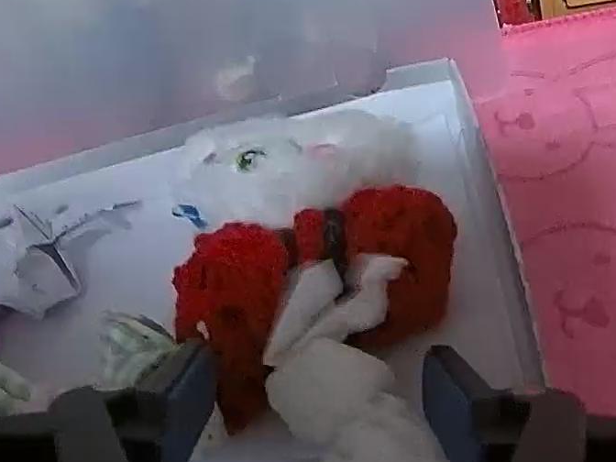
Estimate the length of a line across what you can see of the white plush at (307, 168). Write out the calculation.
Real size ≈ 8.6 cm
Edge pixels: (179, 181), (414, 158)
Size in pixels = √((414 - 179)² + (181 - 158)²) = 236 px
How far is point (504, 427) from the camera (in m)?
0.092
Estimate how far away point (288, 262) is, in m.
0.191
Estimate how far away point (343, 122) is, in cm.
24.6
